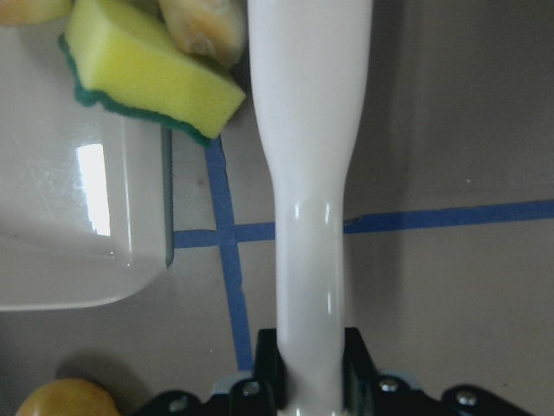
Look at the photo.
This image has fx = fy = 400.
estimated 3D distance, the surface at x=150, y=163 to the surface at x=198, y=87 (cm): 5.7
range the surface at x=465, y=397 to the surface at x=237, y=396 (cm): 6.0
the surface at x=173, y=300 distance from lens (cm): 22.6
farther target (the surface at x=374, y=356, the surface at x=150, y=163): surface at x=374, y=356
which nearer the surface at x=465, y=397 or the surface at x=198, y=87: surface at x=465, y=397
distance from camera to the surface at x=237, y=396 (cm): 10.9
the surface at x=136, y=255 camera range (cm): 21.6
dist the surface at x=374, y=356 to the surface at x=173, y=300 (cm): 12.1
